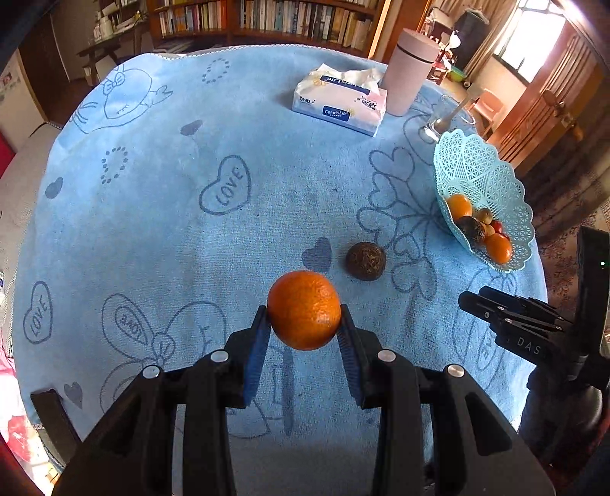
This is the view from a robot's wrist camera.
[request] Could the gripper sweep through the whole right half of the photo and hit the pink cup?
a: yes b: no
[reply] a
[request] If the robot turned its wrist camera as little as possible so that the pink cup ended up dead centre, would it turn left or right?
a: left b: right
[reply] b
